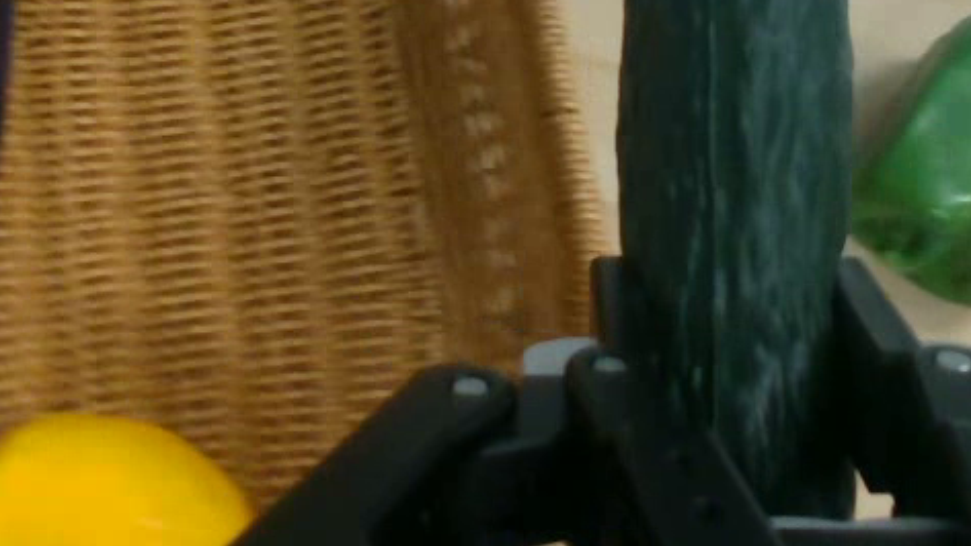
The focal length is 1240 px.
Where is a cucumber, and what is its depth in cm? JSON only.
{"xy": [735, 70], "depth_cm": 15.3}
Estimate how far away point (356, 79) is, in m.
0.40
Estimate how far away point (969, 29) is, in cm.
36.3
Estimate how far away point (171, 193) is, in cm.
39.3
